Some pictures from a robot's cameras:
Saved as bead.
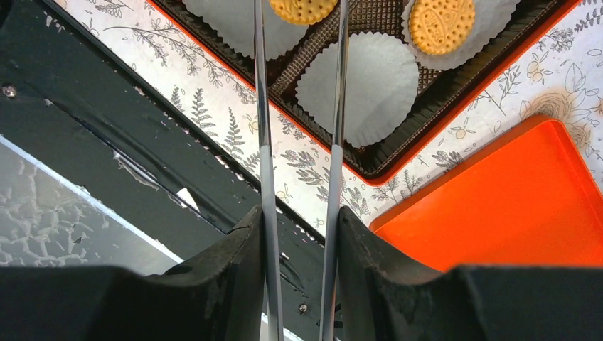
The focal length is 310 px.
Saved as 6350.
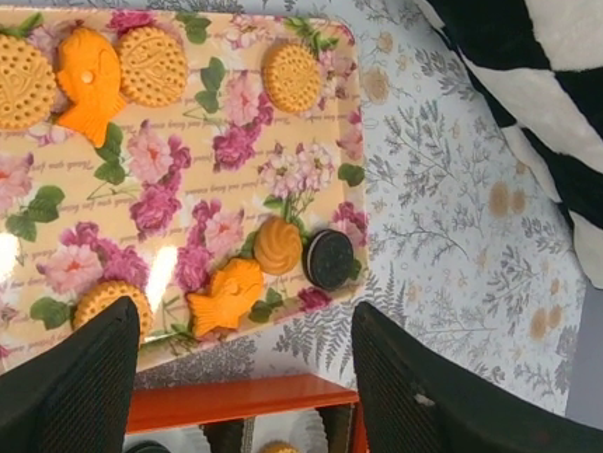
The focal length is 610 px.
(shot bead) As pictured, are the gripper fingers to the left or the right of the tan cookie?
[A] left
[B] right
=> [A]
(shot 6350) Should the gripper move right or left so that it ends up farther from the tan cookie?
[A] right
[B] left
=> [A]
